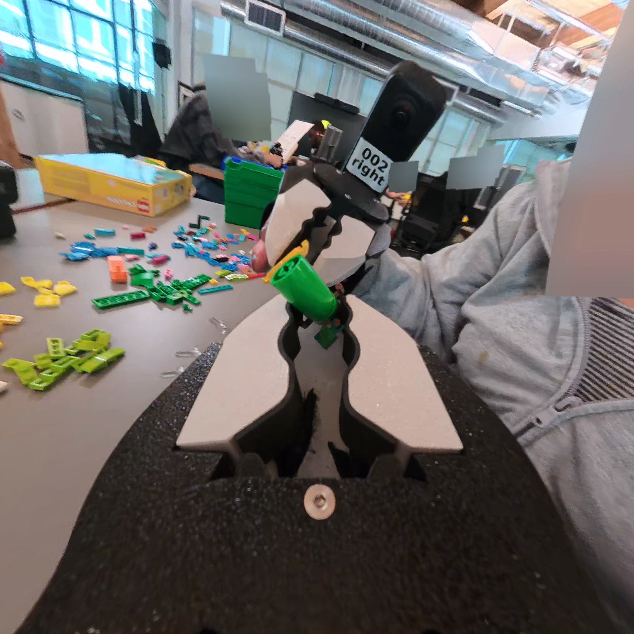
Operator: Checking: how far is point column 8, row 547 from my camera right now? Use cm. A rough figure will do.
Robot: approx. 12cm
Operator: Which one is deeper in the image, point column 312, row 459 or point column 508, row 629?
Robot: point column 312, row 459
Operator: Based on this photo, what's the distance between point column 255, row 172 and point column 118, row 593? Use cm. A rough figure will do.
Robot: approx. 67cm
Operator: Does point column 492, row 20 or point column 17, row 607 sit farther from the camera?
Robot: point column 492, row 20
Operator: Point column 255, row 172 closer than point column 118, row 593?
Robot: no
Operator: Please determine how far apart point column 8, row 547 and point column 508, row 629 are. Use cm. A rough figure will do.
Robot: approx. 19cm
